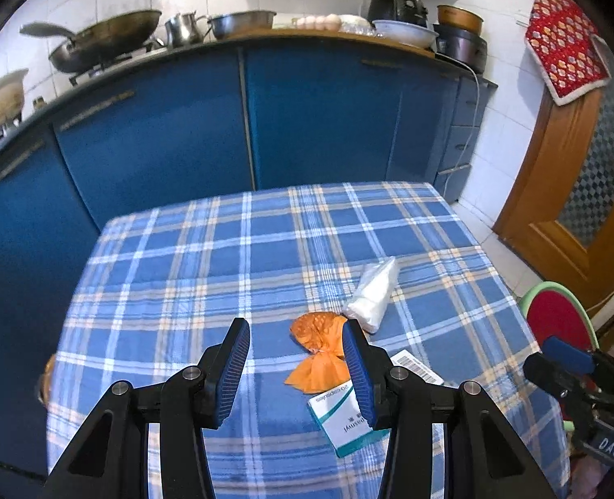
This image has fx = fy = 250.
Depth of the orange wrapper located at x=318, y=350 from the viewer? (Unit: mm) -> 187 millimetres
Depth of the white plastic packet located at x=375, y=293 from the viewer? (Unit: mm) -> 210 millimetres
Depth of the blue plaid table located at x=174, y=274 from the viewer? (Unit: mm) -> 255 millimetres
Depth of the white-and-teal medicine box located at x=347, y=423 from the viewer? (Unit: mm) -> 130 millimetres
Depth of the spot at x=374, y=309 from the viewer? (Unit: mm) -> 199 millimetres
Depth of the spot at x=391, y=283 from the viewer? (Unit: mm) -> 218 millimetres
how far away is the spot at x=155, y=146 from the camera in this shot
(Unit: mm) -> 380 millimetres
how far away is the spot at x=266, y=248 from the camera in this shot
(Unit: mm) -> 283 millimetres
